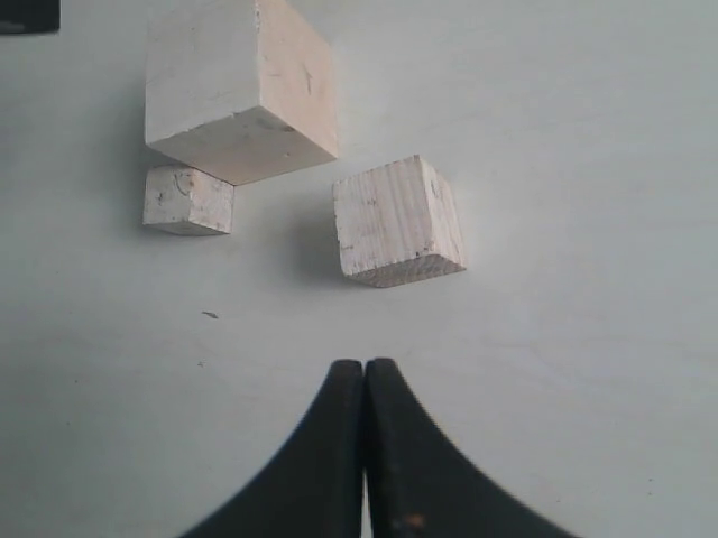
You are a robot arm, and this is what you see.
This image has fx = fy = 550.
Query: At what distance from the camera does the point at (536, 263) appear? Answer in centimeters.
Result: 27.9 centimeters.
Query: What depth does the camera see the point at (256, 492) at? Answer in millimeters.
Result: 71 millimeters.
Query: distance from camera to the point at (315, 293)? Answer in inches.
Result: 13.2 inches.
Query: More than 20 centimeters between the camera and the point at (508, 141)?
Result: Yes.
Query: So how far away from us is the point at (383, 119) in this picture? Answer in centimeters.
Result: 33.6 centimeters.
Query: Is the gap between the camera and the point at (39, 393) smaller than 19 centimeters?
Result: No.
